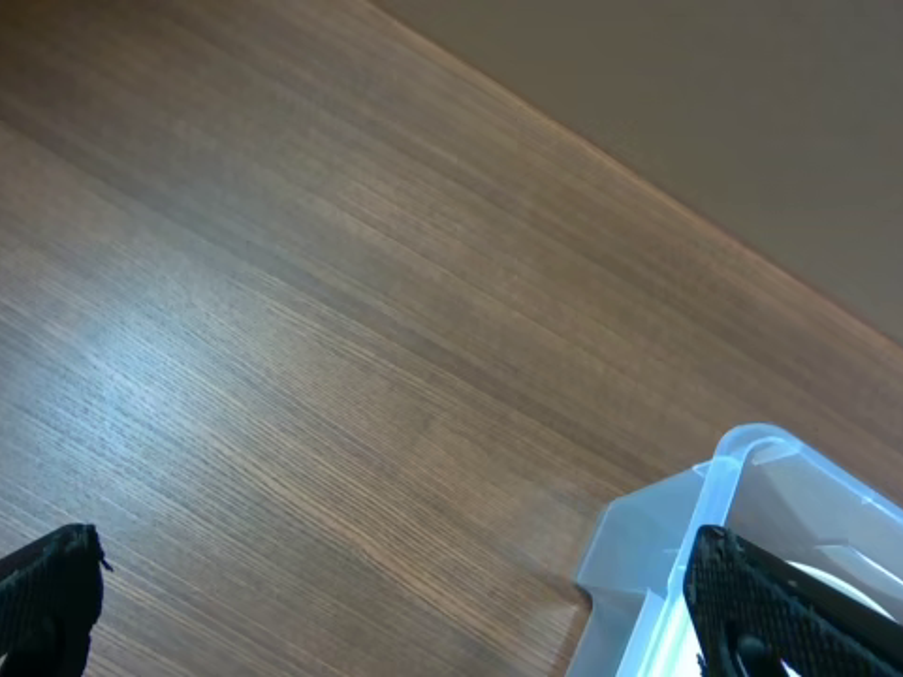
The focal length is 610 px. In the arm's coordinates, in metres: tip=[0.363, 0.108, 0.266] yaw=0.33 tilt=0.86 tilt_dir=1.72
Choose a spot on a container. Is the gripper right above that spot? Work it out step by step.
Container: pixel (770, 489)
Where the gripper would land: (297, 576)
Offset right in the image ≈ 0.226 m
Offset up in the image ≈ 0.041 m
Image right, in the arm's axes = (cos(yaw), sin(yaw)) = (cos(0.33), sin(0.33)) = (0.946, 0.324)
Image up, in the arm's axes = (-sin(yaw), cos(yaw)) = (-0.324, 0.946)
Move = offset right * image right + offset up * image up = 0.226 * (0.946, 0.324) + 0.041 * (-0.324, 0.946) = (0.201, 0.112) m
Target = tip + move = (0.363, 0.108) + (0.201, 0.112) = (0.564, 0.220) m
Distance to move = sqrt(0.201^2 + 0.112^2) = 0.230 m
Lined up (within 0.02 m)? 0.230 >= 0.02, so no
